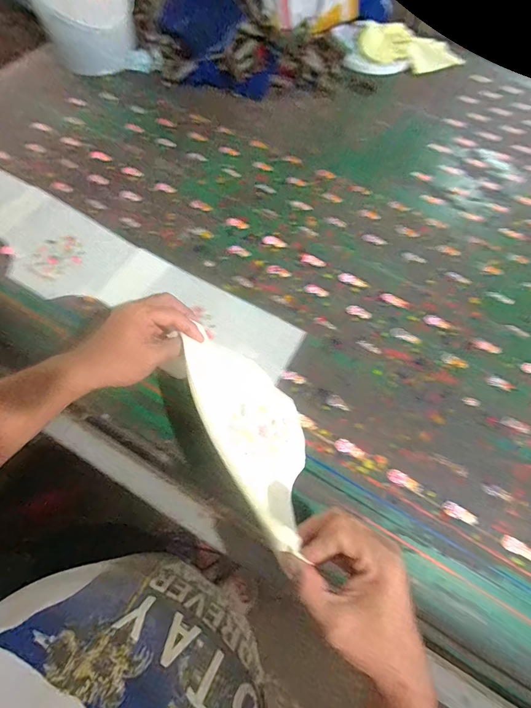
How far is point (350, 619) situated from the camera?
27.8 centimetres

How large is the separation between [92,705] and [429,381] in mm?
494

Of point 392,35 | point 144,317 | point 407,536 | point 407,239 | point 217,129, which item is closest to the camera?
point 144,317

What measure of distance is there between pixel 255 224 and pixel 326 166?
238 mm

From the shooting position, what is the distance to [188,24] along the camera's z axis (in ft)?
2.64

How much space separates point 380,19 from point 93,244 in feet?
3.17

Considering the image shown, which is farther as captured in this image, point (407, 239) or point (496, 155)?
point (496, 155)

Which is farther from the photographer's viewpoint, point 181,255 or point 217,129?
point 217,129

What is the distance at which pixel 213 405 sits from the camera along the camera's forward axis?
0.41 metres

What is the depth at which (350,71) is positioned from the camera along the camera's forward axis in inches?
33.26

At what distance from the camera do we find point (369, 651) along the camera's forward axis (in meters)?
0.27

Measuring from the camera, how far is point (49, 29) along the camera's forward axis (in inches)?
29.43

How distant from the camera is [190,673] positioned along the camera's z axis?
0.28 meters

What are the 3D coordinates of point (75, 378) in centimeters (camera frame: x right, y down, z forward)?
(-19.7, 2.5, 37.2)

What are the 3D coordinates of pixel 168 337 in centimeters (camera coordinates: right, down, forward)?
(-11.8, -2.0, 43.7)

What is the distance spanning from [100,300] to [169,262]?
0.403 feet

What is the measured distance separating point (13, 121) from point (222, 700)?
1.14 metres

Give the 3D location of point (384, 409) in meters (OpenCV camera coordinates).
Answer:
(0.167, 0.077, 0.503)

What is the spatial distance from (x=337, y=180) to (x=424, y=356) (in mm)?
387

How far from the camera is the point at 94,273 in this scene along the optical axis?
575 mm

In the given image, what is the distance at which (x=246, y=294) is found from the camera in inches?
22.62

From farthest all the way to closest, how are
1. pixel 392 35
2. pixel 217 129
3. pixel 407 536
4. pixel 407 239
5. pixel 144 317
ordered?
pixel 392 35, pixel 217 129, pixel 407 239, pixel 407 536, pixel 144 317

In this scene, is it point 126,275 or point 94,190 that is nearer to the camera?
point 126,275
